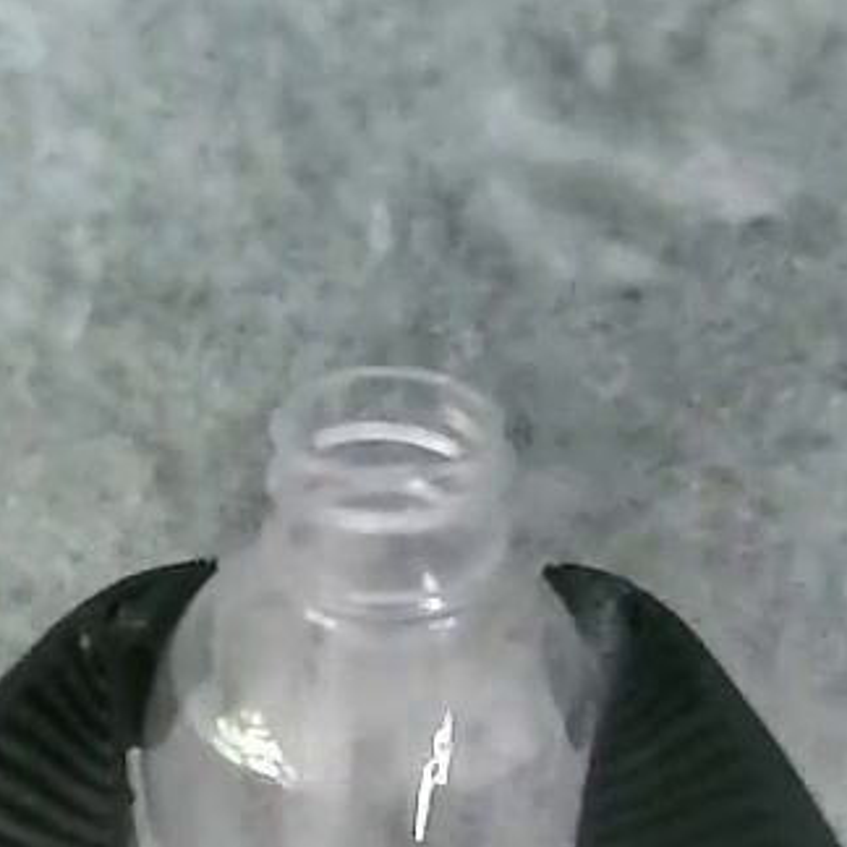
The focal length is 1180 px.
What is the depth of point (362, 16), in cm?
11.0
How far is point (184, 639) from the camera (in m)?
0.113
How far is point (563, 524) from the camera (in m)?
0.131
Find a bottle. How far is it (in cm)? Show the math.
Position in the image: (369, 714)
Edges: (150, 701), (594, 701)
Span in pixels = 594 - 150 = 444 px
True span ~ 4.2 cm
Depth = focal length * true span / span in pixels = 1180 * 4.2 / 444 = 11.2 cm
